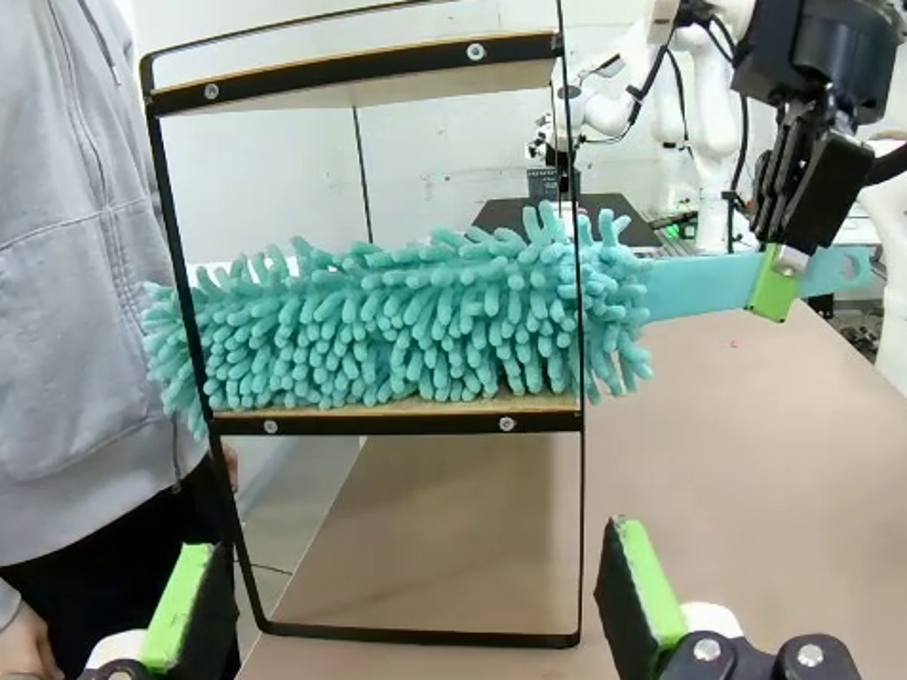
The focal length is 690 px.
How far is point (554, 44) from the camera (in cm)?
27.1
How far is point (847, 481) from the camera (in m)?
0.47
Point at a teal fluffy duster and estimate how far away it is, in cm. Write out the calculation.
Position in the image: (455, 318)
Opposite edges: (196, 313), (645, 299)
Size in pixels = √((645 − 196)² + (313 − 299)²) = 449 px
Actual size ≈ 24.3 cm
Distance = focal length × actual size / size in pixels = 690 × 24.3 / 449 = 37.3 cm
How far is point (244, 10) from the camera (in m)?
2.56
